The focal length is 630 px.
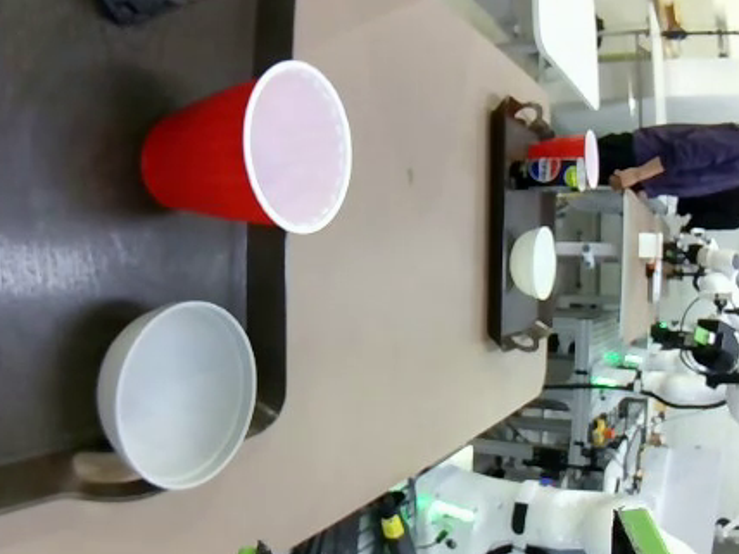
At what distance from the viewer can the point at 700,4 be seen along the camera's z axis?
3.544 m

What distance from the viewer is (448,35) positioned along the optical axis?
2.503 feet

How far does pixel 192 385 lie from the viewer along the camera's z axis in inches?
16.40

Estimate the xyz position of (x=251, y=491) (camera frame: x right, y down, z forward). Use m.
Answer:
(-0.100, 0.177, 0.496)

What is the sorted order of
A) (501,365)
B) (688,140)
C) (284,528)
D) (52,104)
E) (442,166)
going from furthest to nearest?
(688,140)
(501,365)
(442,166)
(284,528)
(52,104)

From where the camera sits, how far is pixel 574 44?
4.464 feet

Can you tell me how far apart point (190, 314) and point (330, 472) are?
0.891 feet

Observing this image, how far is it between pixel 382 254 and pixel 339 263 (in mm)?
81

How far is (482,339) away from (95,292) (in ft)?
2.144

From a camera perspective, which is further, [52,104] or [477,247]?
[477,247]

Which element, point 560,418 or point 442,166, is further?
point 560,418

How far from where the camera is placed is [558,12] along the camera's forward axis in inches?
49.23

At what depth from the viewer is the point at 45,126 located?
32.0 centimetres

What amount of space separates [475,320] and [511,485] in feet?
1.321

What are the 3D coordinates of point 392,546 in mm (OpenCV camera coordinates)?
(35, 438, 955)

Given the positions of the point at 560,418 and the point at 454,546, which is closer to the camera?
the point at 454,546

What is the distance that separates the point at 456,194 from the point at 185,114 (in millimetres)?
492

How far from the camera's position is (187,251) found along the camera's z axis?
429 mm

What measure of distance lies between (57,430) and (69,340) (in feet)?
0.181

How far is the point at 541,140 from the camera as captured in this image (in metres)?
1.021

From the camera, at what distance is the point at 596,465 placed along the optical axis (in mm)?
3007

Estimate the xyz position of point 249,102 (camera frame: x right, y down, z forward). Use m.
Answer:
(-0.065, -0.094, 0.325)

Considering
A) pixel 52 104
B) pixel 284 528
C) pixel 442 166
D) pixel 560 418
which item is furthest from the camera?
pixel 560 418
